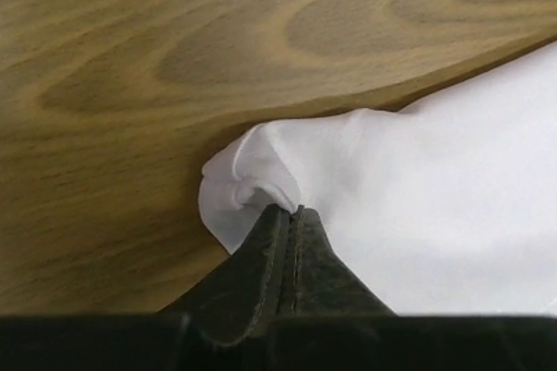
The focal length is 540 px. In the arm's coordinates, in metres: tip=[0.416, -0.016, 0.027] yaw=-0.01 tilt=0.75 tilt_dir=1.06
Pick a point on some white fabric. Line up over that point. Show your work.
White fabric: at (532, 136)
Going straight down, the gripper lands at: (280, 204)
Offset right in the picture ≈ 0.096 m
Offset up in the picture ≈ 0.011 m
Picture right, in the arm's axes = (cos(yaw), sin(yaw)) = (cos(-0.01), sin(-0.01)) = (1.000, -0.010)
Picture up, in the arm's axes = (-sin(yaw), cos(yaw)) = (0.010, 1.000)
Move = offset right × picture right + offset up × picture up = 0.096 × (1.000, -0.010) + 0.011 × (0.010, 1.000) = (0.096, 0.010) m
Target = tip + move = (0.416, -0.016) + (0.096, 0.010) = (0.512, -0.006) m
Length of the move = √(0.096² + 0.010²) = 0.097 m
Already lined up (within 0.02 m)? 0.097 ≥ 0.02, so no
